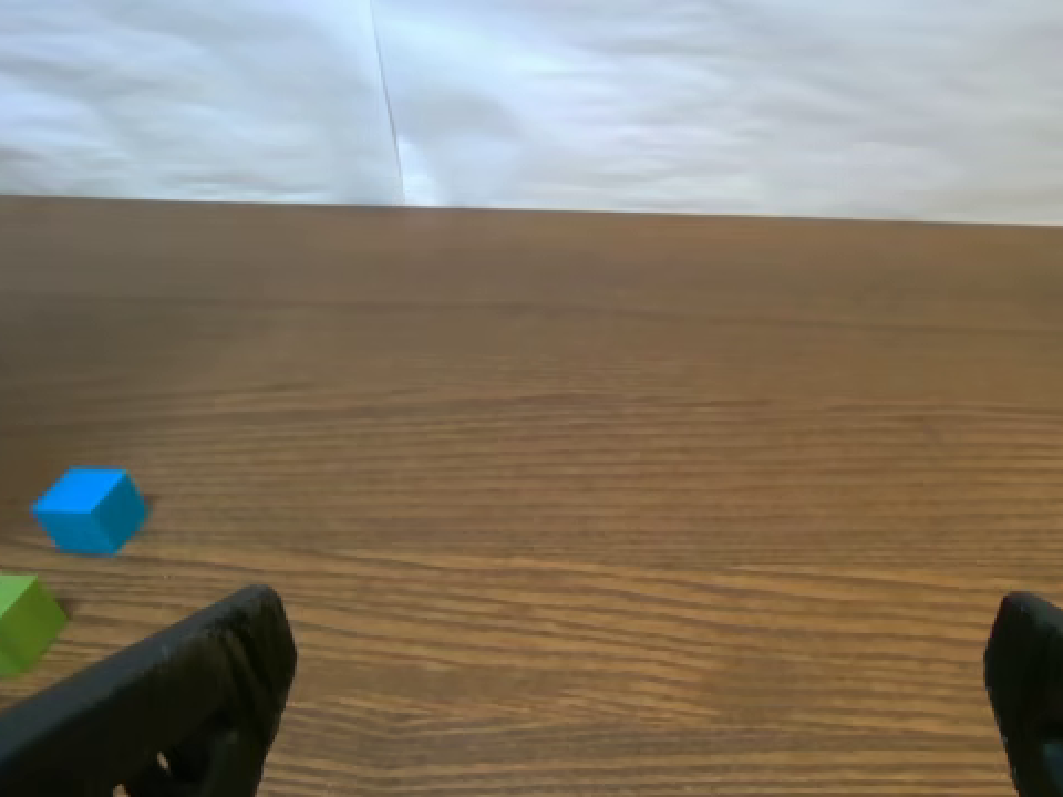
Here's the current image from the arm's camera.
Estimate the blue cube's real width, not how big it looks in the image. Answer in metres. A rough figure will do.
0.04 m
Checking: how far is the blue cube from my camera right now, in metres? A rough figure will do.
0.30 m
